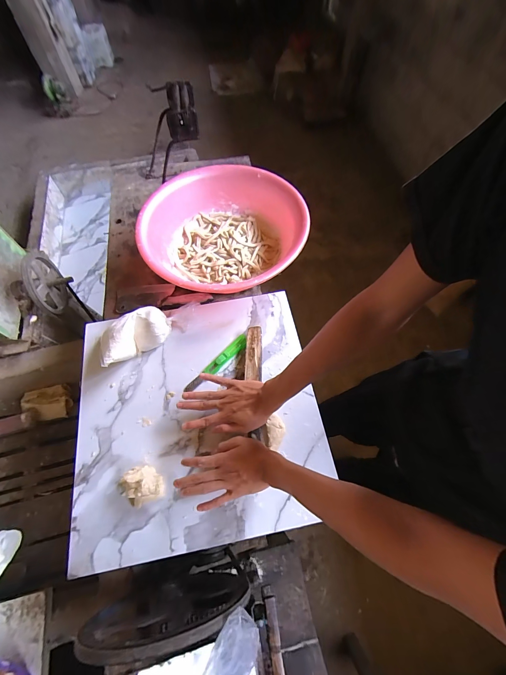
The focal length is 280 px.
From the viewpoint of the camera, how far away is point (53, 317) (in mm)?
933

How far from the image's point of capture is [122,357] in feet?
1.93

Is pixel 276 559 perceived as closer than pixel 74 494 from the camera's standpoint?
No

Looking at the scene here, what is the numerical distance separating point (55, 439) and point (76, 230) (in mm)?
1650

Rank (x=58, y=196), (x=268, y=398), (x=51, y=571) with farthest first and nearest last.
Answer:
(x=58, y=196) > (x=51, y=571) > (x=268, y=398)

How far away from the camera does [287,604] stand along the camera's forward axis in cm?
60.6

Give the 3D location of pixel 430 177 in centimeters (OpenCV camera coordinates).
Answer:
(17.8, -16.0, 27.7)

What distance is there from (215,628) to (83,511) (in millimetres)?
307

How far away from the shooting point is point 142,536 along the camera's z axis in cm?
48.8

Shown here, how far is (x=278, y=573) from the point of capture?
63.1 cm

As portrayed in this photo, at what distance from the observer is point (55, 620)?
0.61 metres

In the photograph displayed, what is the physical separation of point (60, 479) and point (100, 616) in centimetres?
56.7

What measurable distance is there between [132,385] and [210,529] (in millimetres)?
324

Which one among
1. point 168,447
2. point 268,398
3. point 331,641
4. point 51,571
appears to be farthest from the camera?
point 331,641

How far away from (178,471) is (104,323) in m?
0.39

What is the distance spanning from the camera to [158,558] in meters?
0.47

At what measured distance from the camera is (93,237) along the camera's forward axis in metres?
1.97

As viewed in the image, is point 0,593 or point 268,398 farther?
point 0,593

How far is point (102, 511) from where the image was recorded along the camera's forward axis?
19.86 inches

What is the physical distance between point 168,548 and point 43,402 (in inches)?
29.71

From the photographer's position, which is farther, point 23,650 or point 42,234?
point 42,234

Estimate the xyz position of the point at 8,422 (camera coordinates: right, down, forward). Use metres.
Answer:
(-0.793, 0.275, 0.897)

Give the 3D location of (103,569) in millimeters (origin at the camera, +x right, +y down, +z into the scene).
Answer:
(-252, 392, 468)
